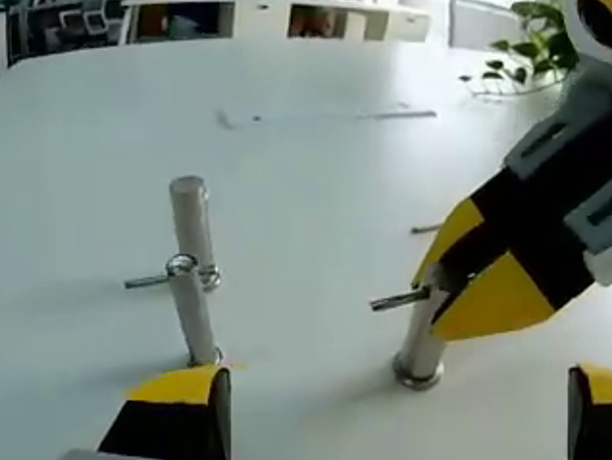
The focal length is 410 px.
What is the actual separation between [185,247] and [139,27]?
15.783 ft

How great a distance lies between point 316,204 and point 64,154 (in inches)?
10.69

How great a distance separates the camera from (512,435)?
0.156 meters

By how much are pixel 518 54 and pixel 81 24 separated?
15.337 ft

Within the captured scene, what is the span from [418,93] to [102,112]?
1.578 feet

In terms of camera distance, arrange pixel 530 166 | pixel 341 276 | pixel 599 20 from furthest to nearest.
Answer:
pixel 341 276 → pixel 530 166 → pixel 599 20

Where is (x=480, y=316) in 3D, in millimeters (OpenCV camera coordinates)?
(65, 34, 144)

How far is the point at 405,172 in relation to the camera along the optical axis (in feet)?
1.235

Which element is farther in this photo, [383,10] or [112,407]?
[383,10]

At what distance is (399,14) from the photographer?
2907 millimetres

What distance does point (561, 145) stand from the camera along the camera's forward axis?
0.141m

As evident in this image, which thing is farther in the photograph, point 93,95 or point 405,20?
point 405,20

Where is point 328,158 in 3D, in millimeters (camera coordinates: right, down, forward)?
(21, -68, 389)

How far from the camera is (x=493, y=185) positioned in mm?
161

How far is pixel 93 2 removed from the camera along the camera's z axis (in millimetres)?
3841

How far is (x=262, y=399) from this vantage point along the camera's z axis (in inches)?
6.99

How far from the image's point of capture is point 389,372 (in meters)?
0.192
